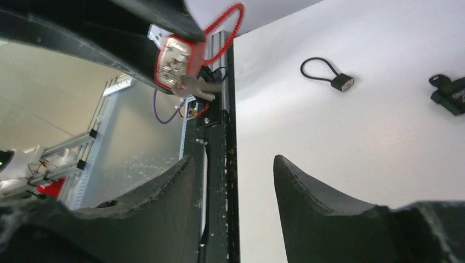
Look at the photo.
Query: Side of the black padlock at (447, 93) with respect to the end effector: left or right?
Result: Right.
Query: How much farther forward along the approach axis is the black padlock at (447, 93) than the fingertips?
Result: 8.0 in.
